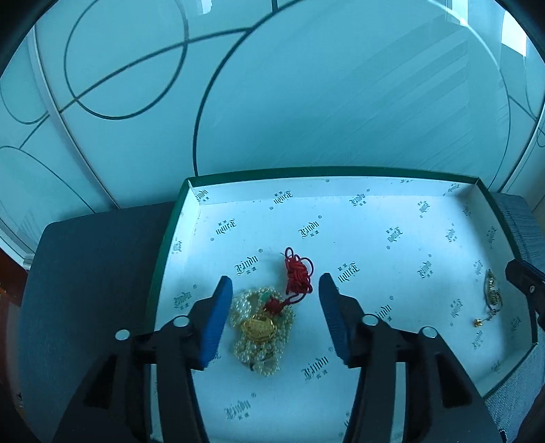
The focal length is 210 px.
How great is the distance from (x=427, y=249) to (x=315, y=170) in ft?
0.41

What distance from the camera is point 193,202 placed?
182 mm

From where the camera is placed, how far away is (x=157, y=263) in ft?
0.43

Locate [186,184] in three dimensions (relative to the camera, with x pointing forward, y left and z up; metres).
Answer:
(0.176, 0.077, 0.034)

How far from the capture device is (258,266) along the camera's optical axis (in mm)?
158

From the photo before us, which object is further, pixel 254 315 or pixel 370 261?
pixel 370 261

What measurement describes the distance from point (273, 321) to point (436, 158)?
10.61 inches

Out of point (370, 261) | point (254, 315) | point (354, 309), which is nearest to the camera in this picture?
point (354, 309)

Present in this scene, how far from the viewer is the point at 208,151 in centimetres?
20.5

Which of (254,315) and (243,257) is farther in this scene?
(243,257)

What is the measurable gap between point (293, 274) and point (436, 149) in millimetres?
234

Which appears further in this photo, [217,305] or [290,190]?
[290,190]

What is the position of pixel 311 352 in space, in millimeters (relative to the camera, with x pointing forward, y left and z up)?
(117, -25, -85)

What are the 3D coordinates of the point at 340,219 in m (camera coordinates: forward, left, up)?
(0.178, -0.059, 0.002)

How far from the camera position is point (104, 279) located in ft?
0.52

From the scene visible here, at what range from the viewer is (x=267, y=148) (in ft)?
0.68

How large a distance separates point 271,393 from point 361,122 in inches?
9.42

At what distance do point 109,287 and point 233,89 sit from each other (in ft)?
0.71

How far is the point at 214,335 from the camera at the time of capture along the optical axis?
0.08 m

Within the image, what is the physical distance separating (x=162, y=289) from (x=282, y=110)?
176 mm

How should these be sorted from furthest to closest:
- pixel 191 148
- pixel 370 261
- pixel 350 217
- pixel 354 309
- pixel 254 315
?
pixel 191 148 → pixel 350 217 → pixel 370 261 → pixel 254 315 → pixel 354 309

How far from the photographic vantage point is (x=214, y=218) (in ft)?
0.62

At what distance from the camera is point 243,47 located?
0.406 feet
